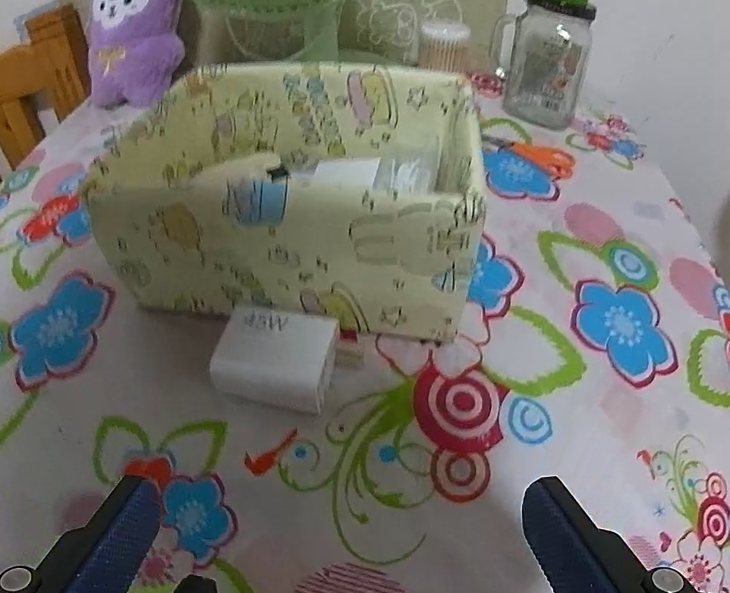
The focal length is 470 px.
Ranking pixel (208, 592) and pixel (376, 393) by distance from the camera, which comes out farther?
pixel (376, 393)
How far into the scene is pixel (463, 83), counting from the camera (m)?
0.278 meters
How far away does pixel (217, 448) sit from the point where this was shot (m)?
0.212 meters
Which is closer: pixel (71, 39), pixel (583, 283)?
pixel (583, 283)
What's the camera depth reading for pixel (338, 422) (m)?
0.224 meters
